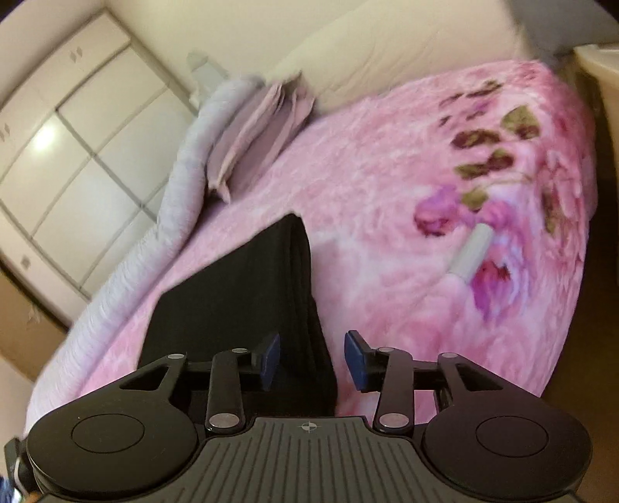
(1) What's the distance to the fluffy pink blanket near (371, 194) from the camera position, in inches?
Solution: 12.6 in.
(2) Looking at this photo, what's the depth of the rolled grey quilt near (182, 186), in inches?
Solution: The depth is 31.3 in.
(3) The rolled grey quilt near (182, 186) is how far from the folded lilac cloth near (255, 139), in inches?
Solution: Roughly 10.4 in in a straight line.
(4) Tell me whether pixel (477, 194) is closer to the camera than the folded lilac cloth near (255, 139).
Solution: yes
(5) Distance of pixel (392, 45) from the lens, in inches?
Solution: 19.2 in.
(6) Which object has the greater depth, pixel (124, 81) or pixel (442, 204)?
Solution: The farther one is pixel (124, 81).
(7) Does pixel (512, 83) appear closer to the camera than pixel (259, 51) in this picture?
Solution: yes
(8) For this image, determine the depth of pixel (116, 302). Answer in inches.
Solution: Roughly 29.5 in from the viewpoint.
